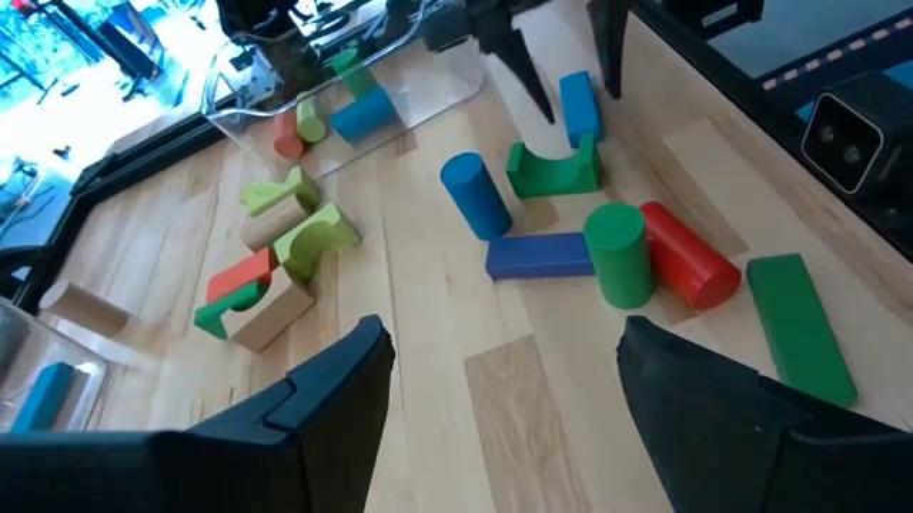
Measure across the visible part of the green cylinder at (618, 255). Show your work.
Physical size ~ 2.7 cm
Edges: (593, 262), (648, 249)
Size in the image = sqrt((648 - 593)**2 + (262 - 249)**2) = 57 px
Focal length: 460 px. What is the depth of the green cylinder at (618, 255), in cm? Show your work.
Distance = focal length * physical size / size in the image = 460 * 2.7 / 57 = 21.8 cm
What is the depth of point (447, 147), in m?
0.416
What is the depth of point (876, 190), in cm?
22.8
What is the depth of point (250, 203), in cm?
43.7
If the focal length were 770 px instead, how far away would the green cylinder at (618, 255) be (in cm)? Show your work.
Distance = focal length * physical size / size in the image = 770 * 2.7 / 57 = 36.5 cm
